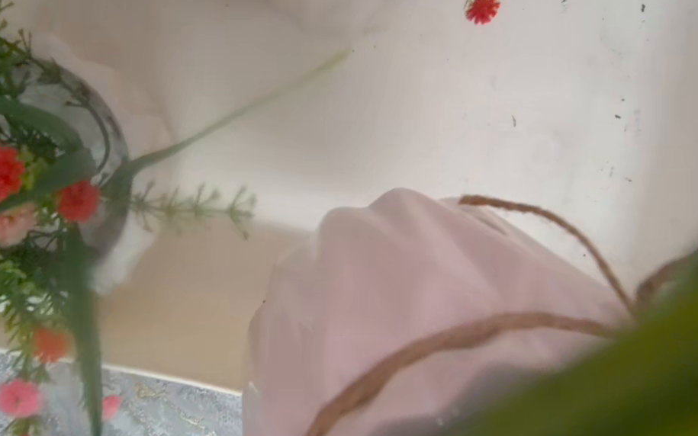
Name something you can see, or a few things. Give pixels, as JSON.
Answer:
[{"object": "potted gypsophila", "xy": [412, 326]}]

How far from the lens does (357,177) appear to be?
270mm

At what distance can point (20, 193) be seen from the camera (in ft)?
0.305

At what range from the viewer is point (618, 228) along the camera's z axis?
1.038ft

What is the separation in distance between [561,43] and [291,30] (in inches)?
5.88

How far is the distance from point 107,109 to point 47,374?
3.19 inches

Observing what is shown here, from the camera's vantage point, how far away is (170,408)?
0.836 feet

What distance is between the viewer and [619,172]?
1.028 feet

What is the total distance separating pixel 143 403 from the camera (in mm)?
251

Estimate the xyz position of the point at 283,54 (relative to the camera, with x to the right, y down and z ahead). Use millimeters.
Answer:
(-34, -76, 254)

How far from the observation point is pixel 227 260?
0.255 m

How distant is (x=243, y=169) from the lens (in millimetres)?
253

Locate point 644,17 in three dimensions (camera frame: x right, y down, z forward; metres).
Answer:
(0.164, -0.106, 0.310)

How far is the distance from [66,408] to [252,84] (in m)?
0.176

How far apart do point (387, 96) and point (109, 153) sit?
0.494ft
